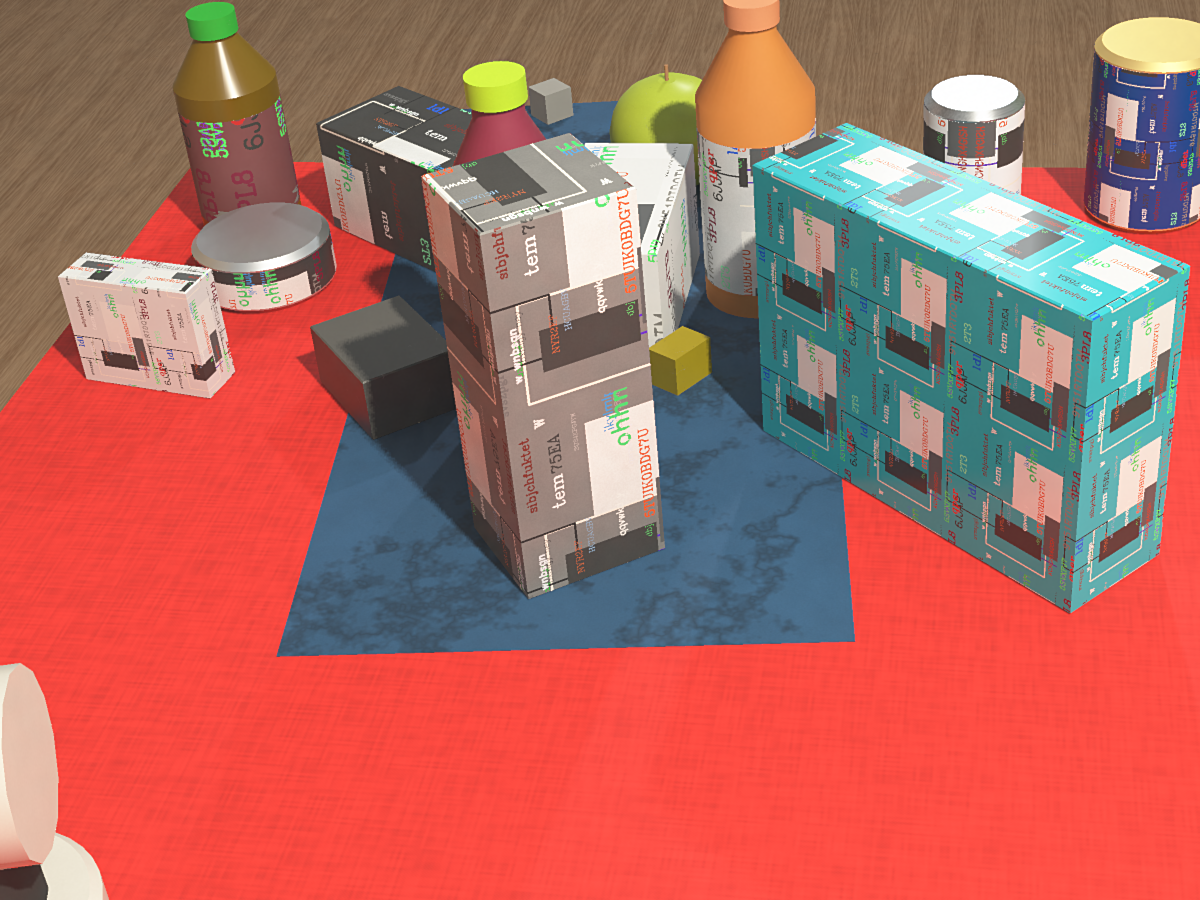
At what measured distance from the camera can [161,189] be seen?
115.21 inches

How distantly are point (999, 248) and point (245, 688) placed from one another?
39.2cm

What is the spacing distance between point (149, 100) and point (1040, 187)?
230.5 cm

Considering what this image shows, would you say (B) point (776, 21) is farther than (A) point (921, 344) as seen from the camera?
Yes

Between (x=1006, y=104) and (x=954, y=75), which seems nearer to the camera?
(x=1006, y=104)

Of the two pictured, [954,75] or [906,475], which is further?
[954,75]

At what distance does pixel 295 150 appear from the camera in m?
3.00

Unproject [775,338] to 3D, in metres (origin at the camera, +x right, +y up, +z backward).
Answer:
(0.089, 0.056, -0.958)

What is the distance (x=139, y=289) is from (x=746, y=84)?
1.151ft

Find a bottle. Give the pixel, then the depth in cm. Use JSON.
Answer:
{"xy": [232, 118], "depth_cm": 117.3}

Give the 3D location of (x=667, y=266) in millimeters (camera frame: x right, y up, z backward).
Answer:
(37, 101, -1050)

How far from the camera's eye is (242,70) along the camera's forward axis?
1.17 meters

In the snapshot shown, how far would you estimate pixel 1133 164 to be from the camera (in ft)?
3.66

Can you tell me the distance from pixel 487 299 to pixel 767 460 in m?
0.23

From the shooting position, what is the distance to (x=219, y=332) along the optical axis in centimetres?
107.4

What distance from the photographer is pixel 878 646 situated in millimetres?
856

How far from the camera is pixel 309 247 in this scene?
45.04 inches

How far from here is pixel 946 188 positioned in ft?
2.88
